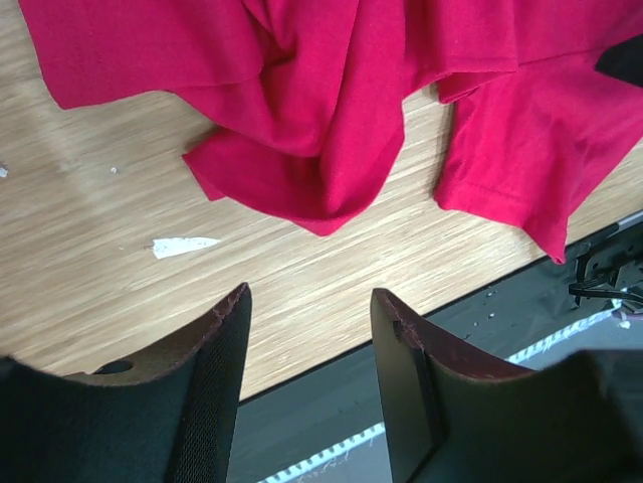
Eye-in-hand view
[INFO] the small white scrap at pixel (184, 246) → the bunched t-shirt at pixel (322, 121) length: 10.4 centimetres
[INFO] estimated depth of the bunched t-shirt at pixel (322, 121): 18.0 centimetres
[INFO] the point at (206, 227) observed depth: 22.0 centimetres
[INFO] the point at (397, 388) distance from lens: 10.1 centimetres
